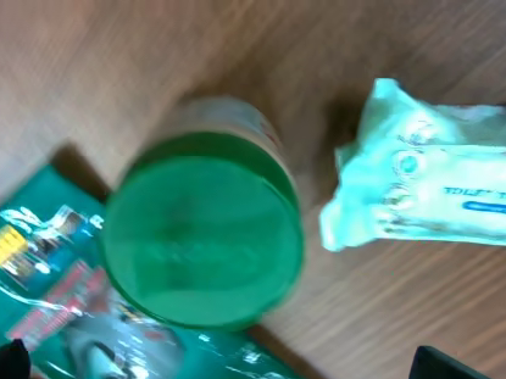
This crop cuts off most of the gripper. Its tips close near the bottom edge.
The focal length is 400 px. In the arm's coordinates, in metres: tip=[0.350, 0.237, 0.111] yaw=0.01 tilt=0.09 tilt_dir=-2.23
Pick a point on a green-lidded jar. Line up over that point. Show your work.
Green-lidded jar: pixel (203, 237)
Going straight down, the gripper lands at: (225, 272)
Offset right in the picture ≈ -0.008 m
Offset up in the picture ≈ 0.013 m
Picture right, in the arm's axes = (cos(yaw), sin(yaw)) = (cos(0.01), sin(0.01)) = (1.000, 0.010)
Picture up, in the arm's axes = (-sin(yaw), cos(yaw)) = (-0.010, 1.000)
Move = offset right × picture right + offset up × picture up = -0.008 × (1.000, 0.010) + 0.013 × (-0.010, 1.000) = (-0.008, 0.013) m
New position = tip + move = (0.350, 0.237) + (-0.008, 0.013) = (0.342, 0.250) m
Length of the move = √((-0.008)² + 0.013²) = 0.015 m
Lined up already (within 0.02 m)? 0.015 < 0.02, so yes
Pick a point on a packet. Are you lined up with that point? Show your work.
Packet: pixel (482, 174)
Going straight down, the gripper lands at: (225, 272)
Offset right in the picture ≈ 0.100 m
Offset up in the picture ≈ 0.017 m
Picture right, in the arm's axes = (cos(yaw), sin(yaw)) = (cos(0.01), sin(0.01)) = (1.000, 0.010)
Picture up, in the arm's axes = (-sin(yaw), cos(yaw)) = (-0.010, 1.000)
Move = offset right × picture right + offset up × picture up = 0.100 × (1.000, 0.010) + 0.017 × (-0.010, 1.000) = (0.100, 0.018) m
New position = tip + move = (0.350, 0.237) + (0.100, 0.018) = (0.450, 0.255) m
Length of the move = √(0.100² + 0.018²) = 0.102 m
Lined up (within 0.02 m)? 0.102 ≥ 0.02, so no
